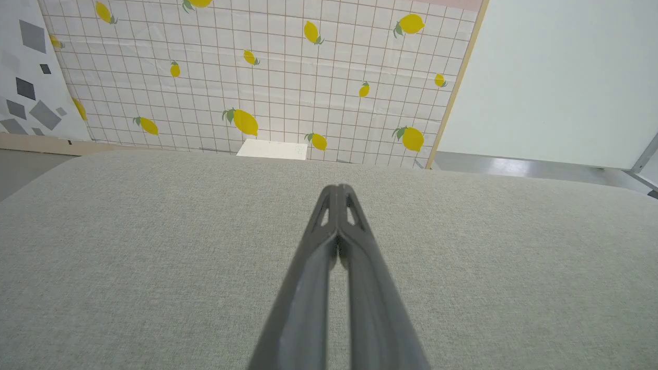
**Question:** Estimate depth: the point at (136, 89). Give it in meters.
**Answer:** roughly 0.809 meters

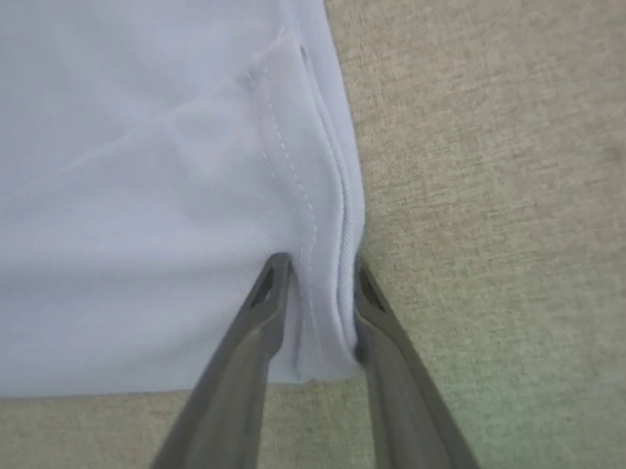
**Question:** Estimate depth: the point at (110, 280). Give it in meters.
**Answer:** roughly 0.107 meters

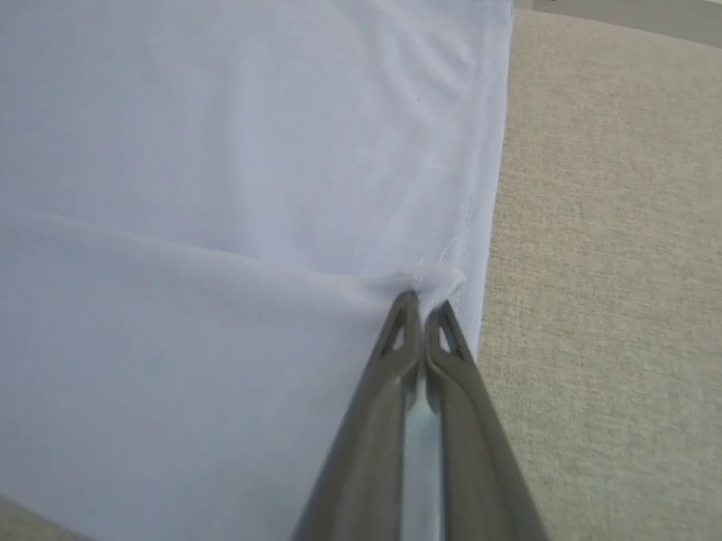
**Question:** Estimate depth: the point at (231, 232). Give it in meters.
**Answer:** roughly 0.153 meters

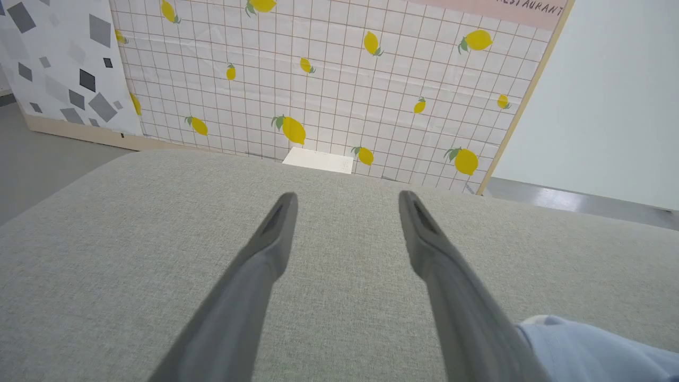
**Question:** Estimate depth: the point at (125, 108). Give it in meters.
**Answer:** roughly 0.927 meters

